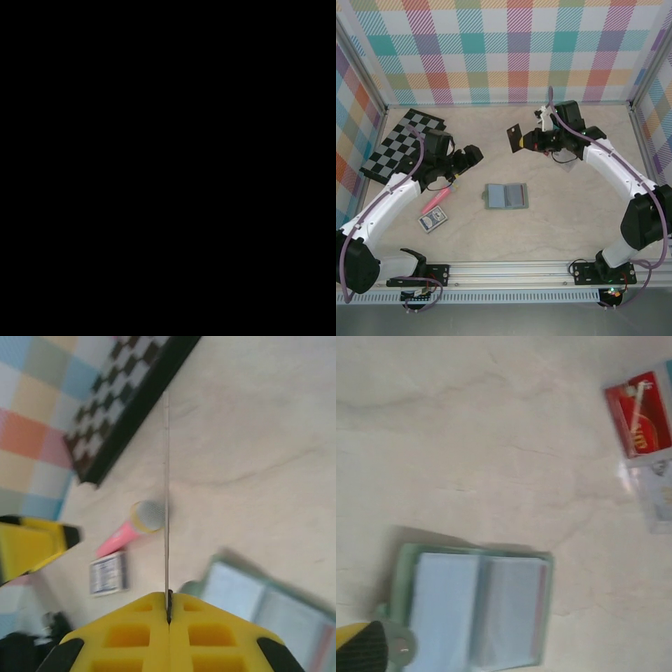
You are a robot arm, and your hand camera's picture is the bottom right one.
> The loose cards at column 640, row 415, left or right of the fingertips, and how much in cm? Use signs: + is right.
+12.1
